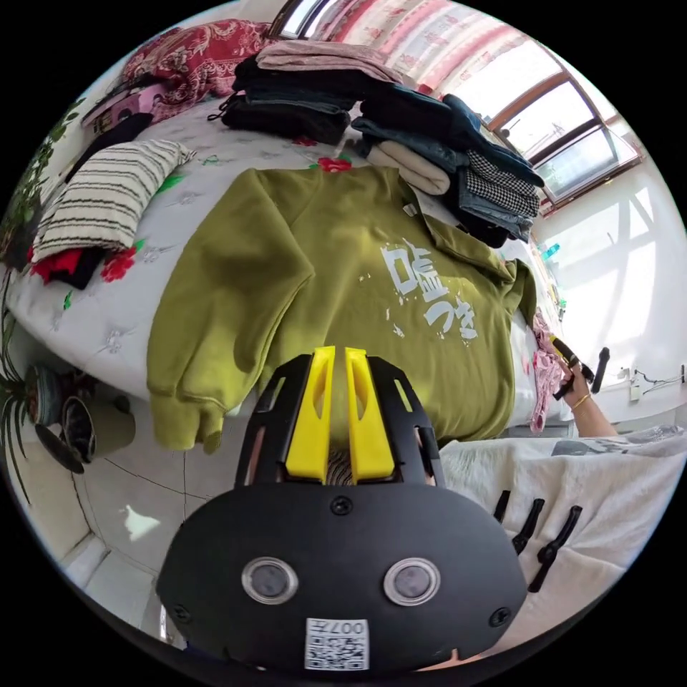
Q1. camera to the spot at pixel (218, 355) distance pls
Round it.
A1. 0.19 meters

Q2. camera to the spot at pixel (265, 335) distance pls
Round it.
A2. 0.19 meters

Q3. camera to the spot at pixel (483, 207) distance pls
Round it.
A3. 0.40 meters

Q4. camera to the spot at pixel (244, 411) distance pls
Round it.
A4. 0.21 meters

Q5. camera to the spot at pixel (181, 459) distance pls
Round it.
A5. 0.66 meters

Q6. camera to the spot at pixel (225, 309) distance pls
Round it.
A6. 0.20 meters

